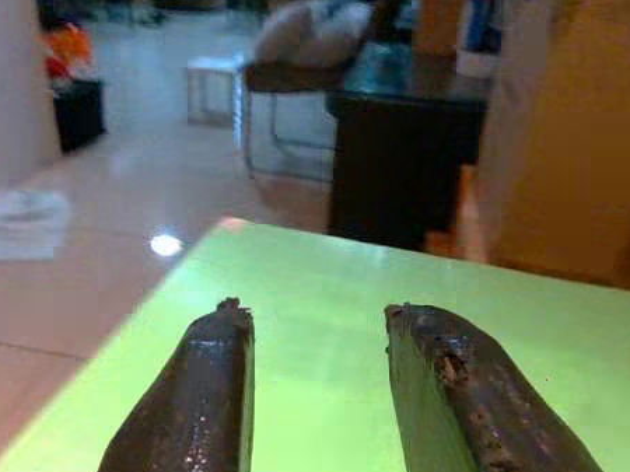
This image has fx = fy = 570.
* **the spot at x=458, y=460 camera range:** 66 millimeters
* **the spot at x=445, y=126 camera range:** 987 millimeters
* **the spot at x=318, y=335 camera range:** 407 millimeters
* **the spot at x=370, y=296 camera range:** 462 millimeters
* **the spot at x=394, y=331 camera range:** 98 millimeters
* **the spot at x=280, y=264 camera range:** 499 millimeters
* **camera-to-spot at x=282, y=299 distance:** 448 millimeters
* **line length the spot at x=370, y=296 to the spot at x=458, y=460:** 398 millimeters
